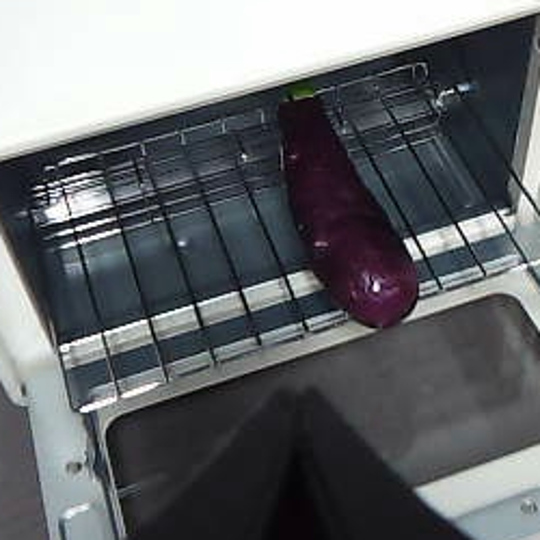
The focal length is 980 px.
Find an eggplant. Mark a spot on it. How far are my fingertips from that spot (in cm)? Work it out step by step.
Where the fingertips would meet: at (303, 459), depth ≈ 12.3 cm
Eggplant: at (357, 255), depth ≈ 44.0 cm
Forward = object depth - fingertip depth = 44.0 - 12.3 = 31.7 cm
Right of the fingertips ≈ 2.7 cm
Down from the fingertips ≈ -1.5 cm
Straight-line distance = √(forward² + right² + down²) = √(31.7² + 2.7² + (-1.5)²) = 31.9 cm
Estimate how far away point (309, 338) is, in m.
0.51
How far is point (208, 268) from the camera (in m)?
0.55
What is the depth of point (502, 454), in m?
0.50
